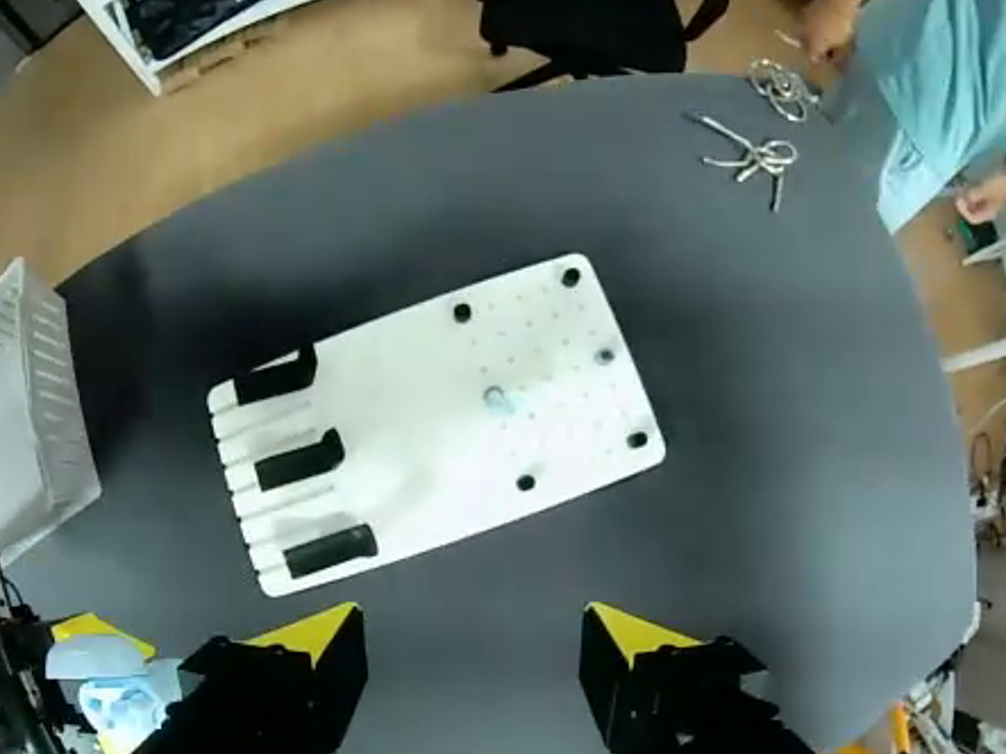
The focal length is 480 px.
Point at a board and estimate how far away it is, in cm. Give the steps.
Pixel: (437, 423)
Edge pixels: (389, 313), (470, 537)
Apparent span = √((470 − 389)² + (537 − 313)²) = 238 px
Physical span ≈ 16.2 cm
Depth = focal length × physical span / apparent span = 480 × 16.2 / 238 = 32.7 cm
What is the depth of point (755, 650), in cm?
31.0
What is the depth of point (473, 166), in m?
0.34
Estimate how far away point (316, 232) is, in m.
0.34
